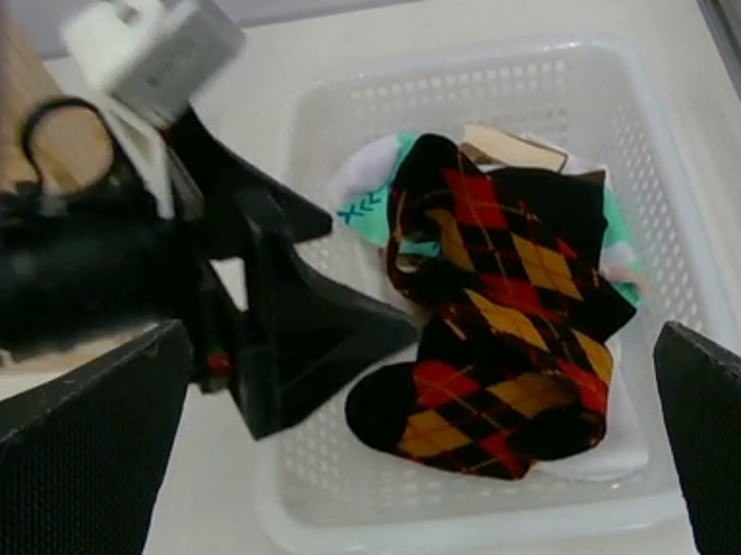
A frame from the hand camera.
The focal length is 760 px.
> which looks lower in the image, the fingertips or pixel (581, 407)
pixel (581, 407)
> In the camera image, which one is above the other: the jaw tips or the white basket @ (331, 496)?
the jaw tips
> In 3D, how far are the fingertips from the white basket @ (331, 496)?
33.7 cm
